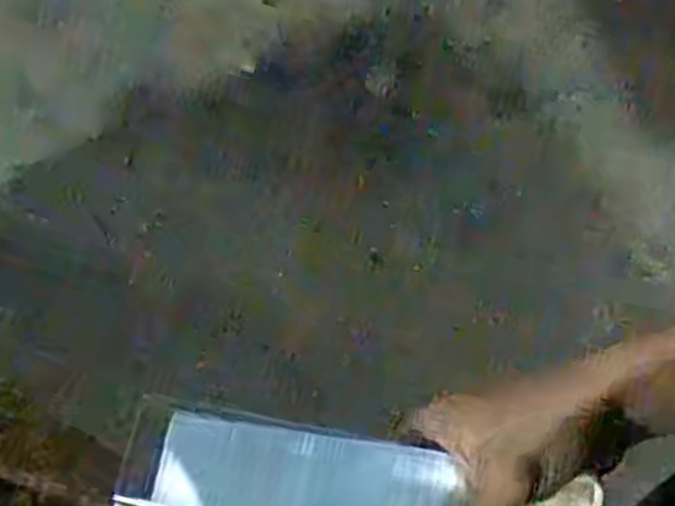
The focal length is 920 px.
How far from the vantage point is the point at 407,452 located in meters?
0.392

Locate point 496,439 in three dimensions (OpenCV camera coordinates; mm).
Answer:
(68, 81, 387)

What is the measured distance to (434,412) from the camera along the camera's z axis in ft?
1.335

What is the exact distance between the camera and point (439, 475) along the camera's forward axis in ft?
1.267

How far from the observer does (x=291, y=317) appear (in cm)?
71.6

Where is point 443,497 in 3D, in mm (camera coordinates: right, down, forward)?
(44, 103, 381)

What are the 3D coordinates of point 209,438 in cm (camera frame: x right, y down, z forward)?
(-5.1, 7.7, 39.5)

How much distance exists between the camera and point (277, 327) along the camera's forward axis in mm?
723

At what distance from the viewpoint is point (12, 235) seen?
773mm

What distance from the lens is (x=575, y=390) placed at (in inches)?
15.56

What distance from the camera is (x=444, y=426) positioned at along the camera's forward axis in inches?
15.79

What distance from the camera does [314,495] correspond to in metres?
0.387
